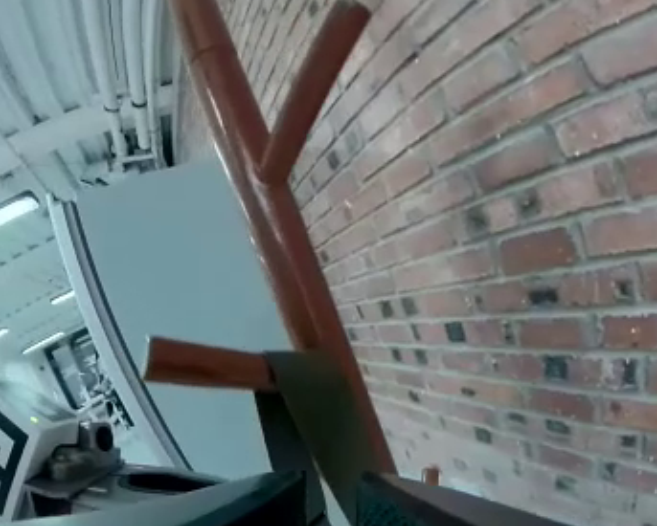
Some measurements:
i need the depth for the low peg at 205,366 Close to 102 mm.
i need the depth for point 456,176 Close to 410 mm.
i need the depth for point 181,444 Close to 531 mm.
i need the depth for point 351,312 Close to 775 mm.
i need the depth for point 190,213 Close to 689 mm.
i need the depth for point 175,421 Close to 542 mm.
